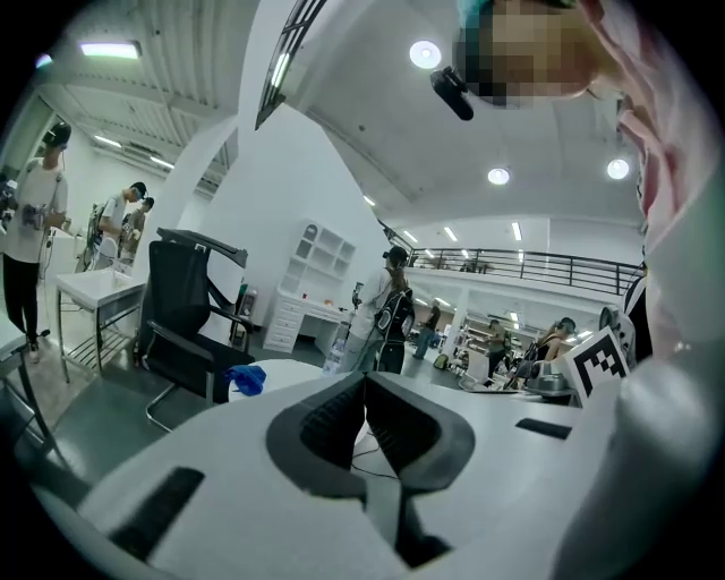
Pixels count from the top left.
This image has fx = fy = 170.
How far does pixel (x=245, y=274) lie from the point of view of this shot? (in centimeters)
213.1
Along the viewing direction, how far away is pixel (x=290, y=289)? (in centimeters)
240.1
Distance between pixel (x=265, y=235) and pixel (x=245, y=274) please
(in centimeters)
63.3
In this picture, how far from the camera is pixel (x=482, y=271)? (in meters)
4.988
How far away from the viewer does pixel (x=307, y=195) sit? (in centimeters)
242.3
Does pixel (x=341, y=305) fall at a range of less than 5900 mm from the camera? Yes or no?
Yes.
